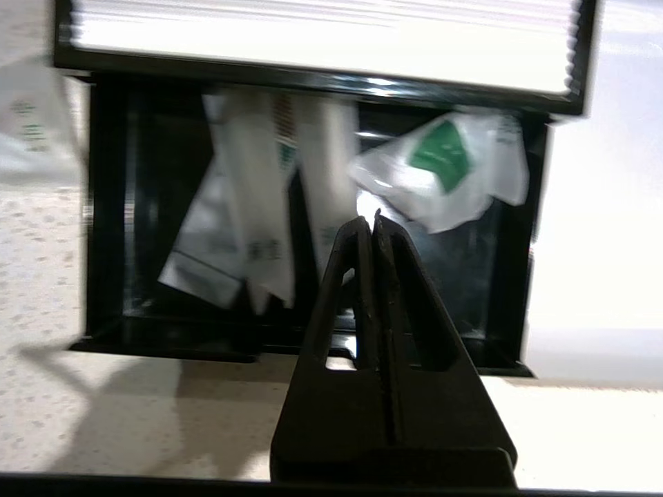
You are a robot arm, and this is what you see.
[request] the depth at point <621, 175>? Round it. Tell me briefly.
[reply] Somewhere near 26 cm.
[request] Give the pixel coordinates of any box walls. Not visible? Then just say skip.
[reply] <101, 208>
